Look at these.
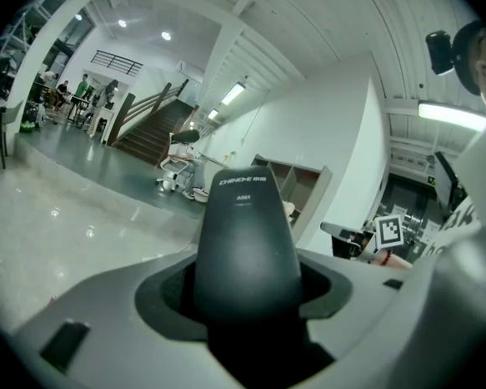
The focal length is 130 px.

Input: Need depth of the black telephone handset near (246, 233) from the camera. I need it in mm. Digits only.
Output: 85
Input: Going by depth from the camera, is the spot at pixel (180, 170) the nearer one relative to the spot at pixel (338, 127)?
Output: No.
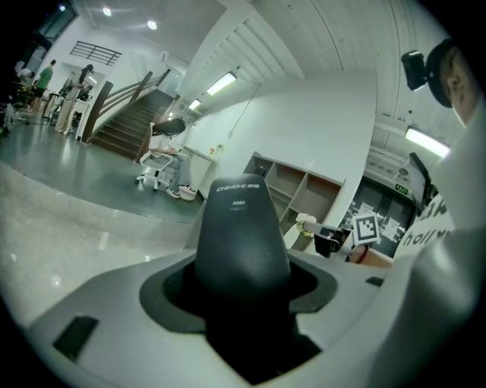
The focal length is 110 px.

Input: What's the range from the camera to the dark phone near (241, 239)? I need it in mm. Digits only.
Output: 82
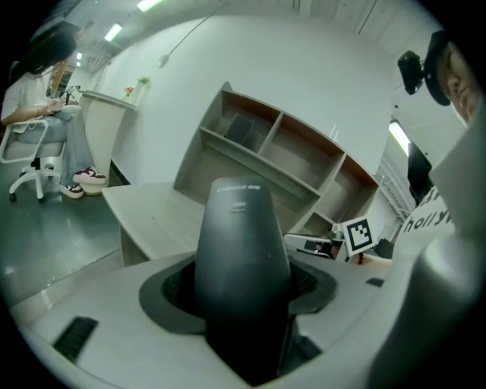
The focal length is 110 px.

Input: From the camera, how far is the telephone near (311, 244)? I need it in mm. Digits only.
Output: 212
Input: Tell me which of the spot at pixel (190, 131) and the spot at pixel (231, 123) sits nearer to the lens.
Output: spot at pixel (231, 123)
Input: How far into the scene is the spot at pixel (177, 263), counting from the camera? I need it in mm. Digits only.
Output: 72
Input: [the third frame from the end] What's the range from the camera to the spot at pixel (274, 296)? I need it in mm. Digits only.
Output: 63
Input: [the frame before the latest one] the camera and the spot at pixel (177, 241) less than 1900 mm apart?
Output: Yes.
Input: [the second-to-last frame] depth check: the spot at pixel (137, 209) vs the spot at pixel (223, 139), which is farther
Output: spot at pixel (223, 139)
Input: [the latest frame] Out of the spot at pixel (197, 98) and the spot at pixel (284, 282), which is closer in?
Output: spot at pixel (284, 282)
